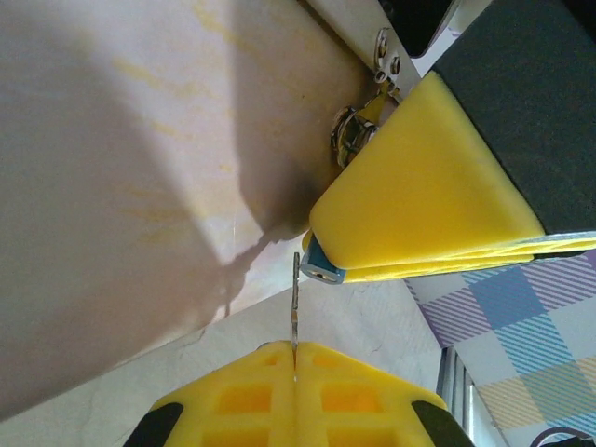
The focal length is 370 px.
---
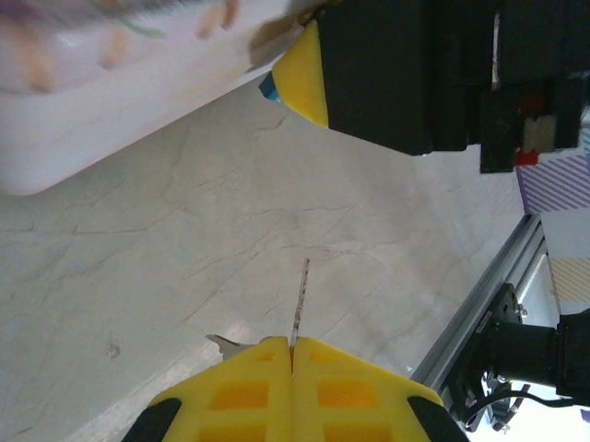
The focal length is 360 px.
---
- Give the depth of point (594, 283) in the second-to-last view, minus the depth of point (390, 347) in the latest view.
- 261mm.
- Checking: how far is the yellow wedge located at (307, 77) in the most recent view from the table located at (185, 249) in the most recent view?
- 104mm.
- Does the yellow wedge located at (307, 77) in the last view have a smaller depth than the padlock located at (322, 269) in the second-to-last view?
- No.
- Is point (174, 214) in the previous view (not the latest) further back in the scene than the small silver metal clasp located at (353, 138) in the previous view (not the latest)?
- No.
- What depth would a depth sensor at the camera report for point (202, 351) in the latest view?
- 187mm.
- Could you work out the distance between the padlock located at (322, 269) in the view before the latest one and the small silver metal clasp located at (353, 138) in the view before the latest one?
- 40mm.
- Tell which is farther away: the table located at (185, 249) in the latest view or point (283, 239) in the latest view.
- Point (283, 239) in the latest view.
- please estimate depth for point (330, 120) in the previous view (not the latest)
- 95mm.
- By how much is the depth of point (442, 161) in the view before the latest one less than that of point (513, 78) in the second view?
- 21mm.
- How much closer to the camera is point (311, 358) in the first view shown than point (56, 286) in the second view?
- 66mm.
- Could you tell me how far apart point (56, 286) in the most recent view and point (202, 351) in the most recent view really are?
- 76mm.
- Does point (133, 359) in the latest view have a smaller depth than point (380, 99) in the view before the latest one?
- No.
